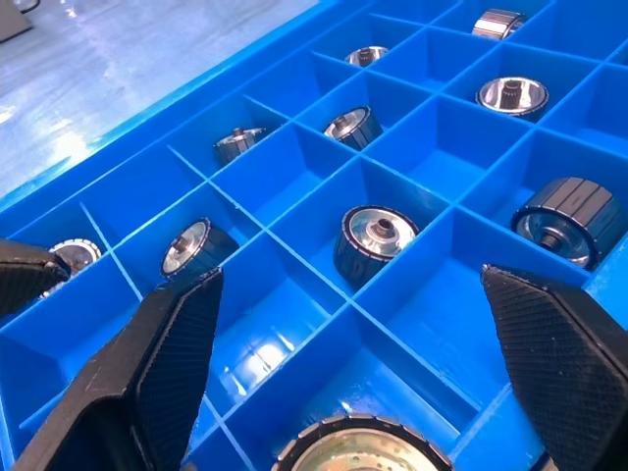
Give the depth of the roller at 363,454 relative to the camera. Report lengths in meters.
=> Approx. 0.09 meters.
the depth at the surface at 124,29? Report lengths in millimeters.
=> Approx. 518 millimeters.
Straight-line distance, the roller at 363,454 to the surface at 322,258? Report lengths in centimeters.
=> Approx. 11 centimeters.
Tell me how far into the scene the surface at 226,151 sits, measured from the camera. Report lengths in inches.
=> Approx. 9 inches.
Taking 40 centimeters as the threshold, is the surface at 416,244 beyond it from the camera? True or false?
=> False.
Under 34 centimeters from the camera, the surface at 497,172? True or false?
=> True.
